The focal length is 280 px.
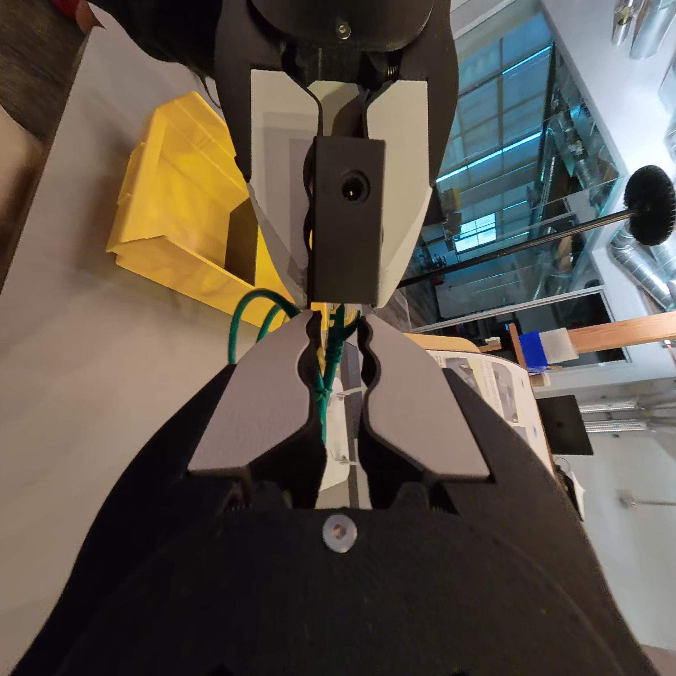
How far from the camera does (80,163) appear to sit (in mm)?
304

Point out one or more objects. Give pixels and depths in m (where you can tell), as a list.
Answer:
- switch (345, 219): 0.093 m
- green ethernet cord (331, 365)

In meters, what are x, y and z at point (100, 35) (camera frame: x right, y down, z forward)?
(-0.297, -0.379, 0.356)

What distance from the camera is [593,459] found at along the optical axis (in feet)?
11.721

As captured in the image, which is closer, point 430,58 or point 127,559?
point 127,559

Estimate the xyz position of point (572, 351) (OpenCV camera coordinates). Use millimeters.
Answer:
(1237, 70, 1497)

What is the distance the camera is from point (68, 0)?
0.930 metres

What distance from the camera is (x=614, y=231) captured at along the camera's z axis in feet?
10.411

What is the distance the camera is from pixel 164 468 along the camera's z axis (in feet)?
0.205

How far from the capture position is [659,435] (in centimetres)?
334.6

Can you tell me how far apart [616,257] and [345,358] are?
12.978 feet

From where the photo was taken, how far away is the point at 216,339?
408 millimetres

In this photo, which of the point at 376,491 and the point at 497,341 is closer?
the point at 376,491

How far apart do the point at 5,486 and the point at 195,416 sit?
26.7 cm

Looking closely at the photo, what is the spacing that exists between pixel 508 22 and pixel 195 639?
5975mm

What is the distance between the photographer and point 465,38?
3.846m

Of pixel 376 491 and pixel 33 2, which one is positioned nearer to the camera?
pixel 376 491

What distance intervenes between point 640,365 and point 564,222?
85.07 inches
